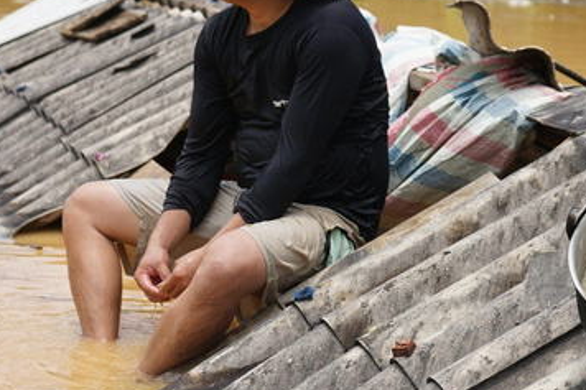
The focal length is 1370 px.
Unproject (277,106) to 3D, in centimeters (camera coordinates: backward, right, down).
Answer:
(-424, -5, -27)

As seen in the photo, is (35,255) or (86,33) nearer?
(35,255)

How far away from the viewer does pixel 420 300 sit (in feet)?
12.7

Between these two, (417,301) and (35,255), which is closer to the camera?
(417,301)

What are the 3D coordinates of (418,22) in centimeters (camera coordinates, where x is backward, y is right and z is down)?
(-1600, 148, -202)

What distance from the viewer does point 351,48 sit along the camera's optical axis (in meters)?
4.00

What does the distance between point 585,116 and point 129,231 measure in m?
1.51

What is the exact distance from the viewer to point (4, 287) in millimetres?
5522

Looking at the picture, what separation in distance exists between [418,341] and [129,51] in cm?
492

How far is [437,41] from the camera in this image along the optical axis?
5534 mm

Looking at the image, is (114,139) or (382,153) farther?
(114,139)

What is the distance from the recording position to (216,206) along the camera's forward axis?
4468mm

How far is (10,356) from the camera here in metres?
4.61

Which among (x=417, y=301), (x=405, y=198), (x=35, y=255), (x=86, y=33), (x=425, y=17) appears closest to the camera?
(x=417, y=301)

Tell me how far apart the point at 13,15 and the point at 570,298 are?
7.51 metres

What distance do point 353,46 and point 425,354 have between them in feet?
3.23

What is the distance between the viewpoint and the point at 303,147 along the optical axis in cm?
401

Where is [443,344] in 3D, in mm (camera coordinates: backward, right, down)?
(-3523, 385, 383)

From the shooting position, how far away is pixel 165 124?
6662 mm

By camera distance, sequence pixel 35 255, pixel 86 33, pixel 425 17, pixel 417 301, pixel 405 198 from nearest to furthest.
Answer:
1. pixel 417 301
2. pixel 405 198
3. pixel 35 255
4. pixel 86 33
5. pixel 425 17

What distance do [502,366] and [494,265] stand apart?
20.3 inches

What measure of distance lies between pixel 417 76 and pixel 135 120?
2.25 metres

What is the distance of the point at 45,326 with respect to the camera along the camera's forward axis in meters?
4.94
